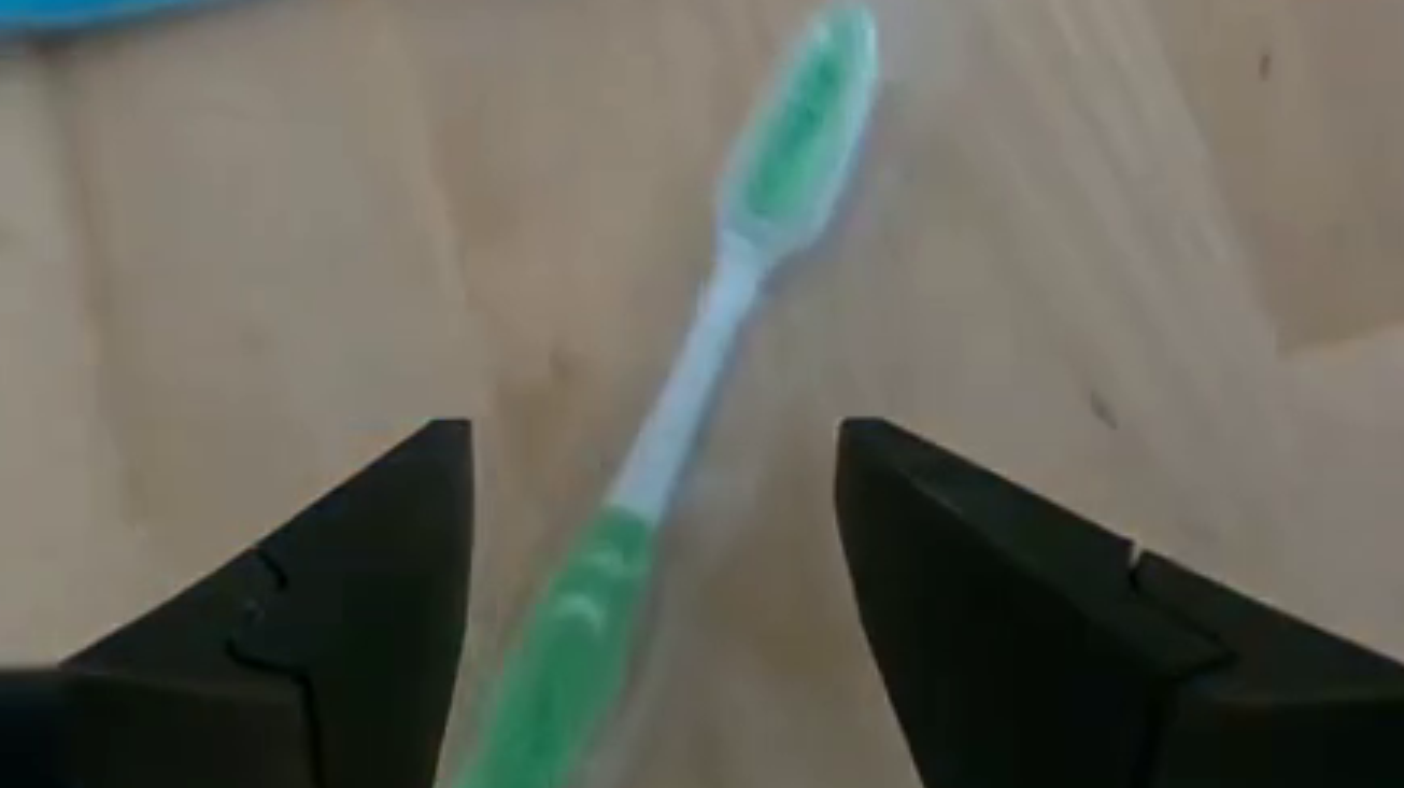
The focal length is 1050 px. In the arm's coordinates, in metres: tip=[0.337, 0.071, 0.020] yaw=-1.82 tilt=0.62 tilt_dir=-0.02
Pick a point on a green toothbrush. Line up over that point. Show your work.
Green toothbrush: pixel (695, 389)
Going straight down, the gripper lands at: (666, 468)
Gap right in the image: about 0.004 m
Gap up in the image: about 0.009 m
Image right, in the arm's axes = (cos(yaw), sin(yaw)) = (cos(-1.82), sin(-1.82)) = (-0.247, -0.969)
Image up, in the arm's axes = (-sin(yaw), cos(yaw)) = (0.969, -0.247)
Move = gap right * image right + gap up * image up = 0.004 * (-0.247, -0.969) + 0.009 * (0.969, -0.247) = (0.008, -0.006) m
Goal = tip + move = (0.337, 0.071) + (0.008, -0.006) = (0.345, 0.065) m
Distance to move = sqrt(0.008^2 + (-0.006)^2) = 0.010 m
Lined up before moving (within 0.02 m)? 0.010 < 0.02, so yes
